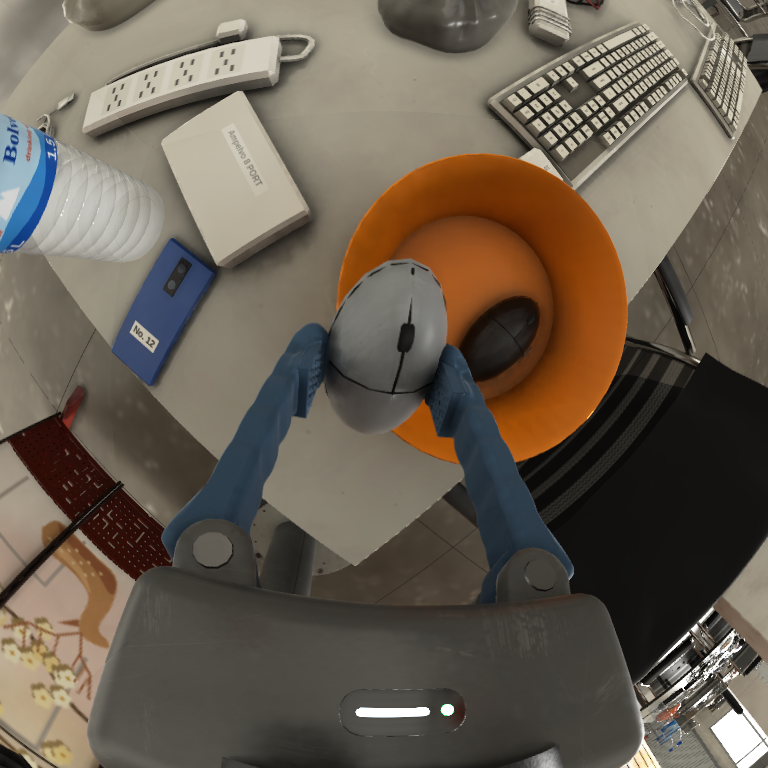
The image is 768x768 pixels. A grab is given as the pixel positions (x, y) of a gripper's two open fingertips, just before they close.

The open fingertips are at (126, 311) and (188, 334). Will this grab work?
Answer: Yes

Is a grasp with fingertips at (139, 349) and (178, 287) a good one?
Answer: No

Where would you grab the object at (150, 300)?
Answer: [[131, 301], [185, 339]]

